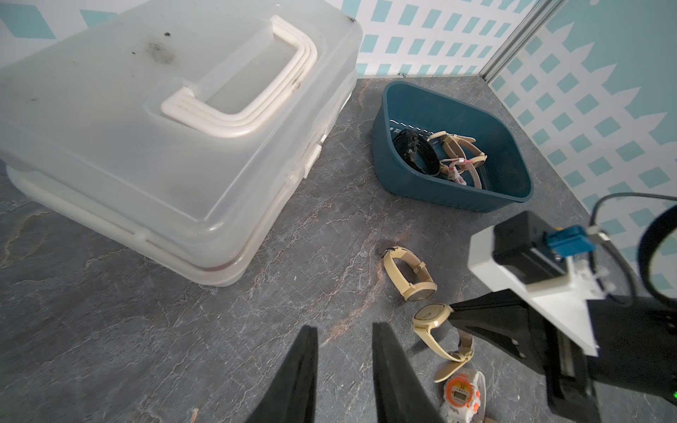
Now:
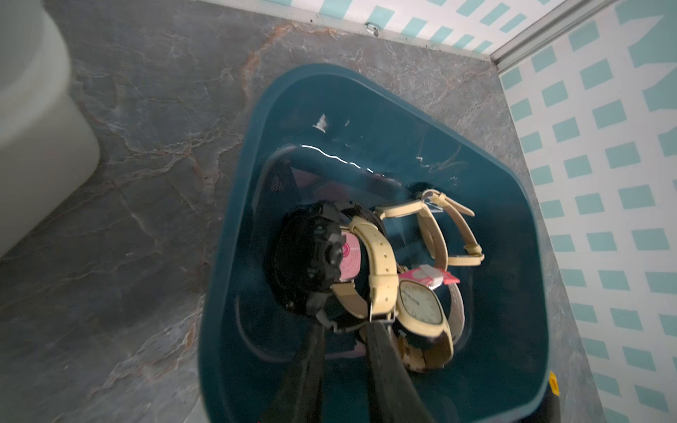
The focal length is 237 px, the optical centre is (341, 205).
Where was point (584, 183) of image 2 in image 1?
[570, 131]
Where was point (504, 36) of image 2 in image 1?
[483, 60]
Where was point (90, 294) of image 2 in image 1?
[337, 163]
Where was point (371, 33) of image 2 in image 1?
[402, 77]
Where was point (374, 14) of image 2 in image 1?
[402, 69]
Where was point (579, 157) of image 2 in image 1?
[560, 115]
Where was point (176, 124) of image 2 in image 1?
[344, 117]
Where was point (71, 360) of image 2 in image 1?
[338, 179]
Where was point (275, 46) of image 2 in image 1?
[366, 88]
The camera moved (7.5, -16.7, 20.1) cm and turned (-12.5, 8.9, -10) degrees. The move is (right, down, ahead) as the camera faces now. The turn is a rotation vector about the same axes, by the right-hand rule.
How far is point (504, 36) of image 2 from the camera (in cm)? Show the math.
In image 1: (483, 60)
Lens distortion: small, but non-square pixels can throw off triangulation
Depth by eye ≈ 38.6 cm
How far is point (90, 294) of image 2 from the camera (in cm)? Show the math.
In image 1: (337, 163)
Lens distortion: small
Corrected for the turn = (337, 163) rotated by (12.5, -8.9, 10) degrees = (311, 102)
Parallax in x = 311 − 90 = 221 px
Pixels from centre = 311 − 341 = -30 px
Depth = (focal length × move right − pixels from centre × move ahead) / parallax = (237 × 7.5 − (-30) × 20.1) / 221 = (1777.5 − (-603)) / 221 = 2380.5 / 221 = 10.8 cm
